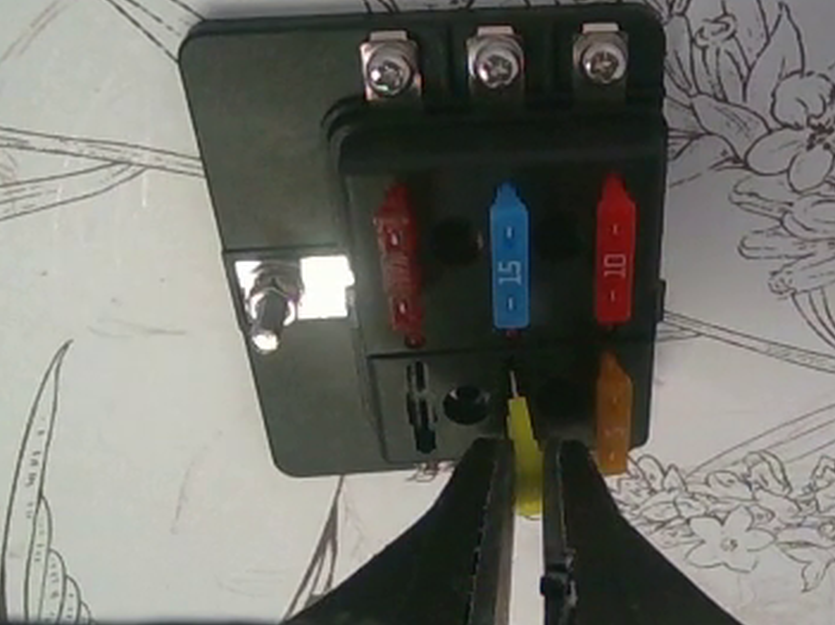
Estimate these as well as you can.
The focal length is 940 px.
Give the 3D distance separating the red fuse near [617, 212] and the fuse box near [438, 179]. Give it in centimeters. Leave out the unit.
2.6
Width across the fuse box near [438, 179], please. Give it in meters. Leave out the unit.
0.070
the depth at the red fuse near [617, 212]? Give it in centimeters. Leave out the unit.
13.2
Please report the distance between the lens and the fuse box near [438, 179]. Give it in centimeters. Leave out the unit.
13.2
